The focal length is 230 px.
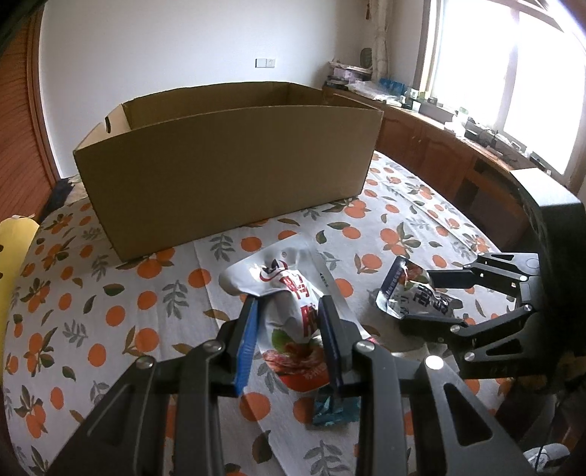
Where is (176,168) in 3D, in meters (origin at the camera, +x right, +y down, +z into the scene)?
(-0.091, -0.055, 0.159)

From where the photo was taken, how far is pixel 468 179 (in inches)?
39.49

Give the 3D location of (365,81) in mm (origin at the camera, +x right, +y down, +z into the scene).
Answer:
(619, -1340, 1577)

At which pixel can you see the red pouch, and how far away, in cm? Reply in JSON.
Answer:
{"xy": [282, 283], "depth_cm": 12.1}

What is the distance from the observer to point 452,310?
0.159 meters

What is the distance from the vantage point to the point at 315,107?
18.3 cm

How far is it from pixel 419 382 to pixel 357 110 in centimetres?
23.4

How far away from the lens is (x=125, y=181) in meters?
0.140

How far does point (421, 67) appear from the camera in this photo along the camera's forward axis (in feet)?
4.181

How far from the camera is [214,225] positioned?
0.219 m

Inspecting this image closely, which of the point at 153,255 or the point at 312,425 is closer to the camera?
the point at 312,425

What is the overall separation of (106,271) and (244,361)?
195mm

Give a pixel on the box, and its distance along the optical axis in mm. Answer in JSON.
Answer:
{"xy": [225, 170], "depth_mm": 184}

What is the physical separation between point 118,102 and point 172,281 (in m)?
1.952

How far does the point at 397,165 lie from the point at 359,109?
0.841ft

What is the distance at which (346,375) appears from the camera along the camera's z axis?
0.068 m

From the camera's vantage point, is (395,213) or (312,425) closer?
(312,425)

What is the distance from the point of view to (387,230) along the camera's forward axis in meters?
0.260

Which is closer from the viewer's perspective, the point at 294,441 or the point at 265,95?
the point at 294,441
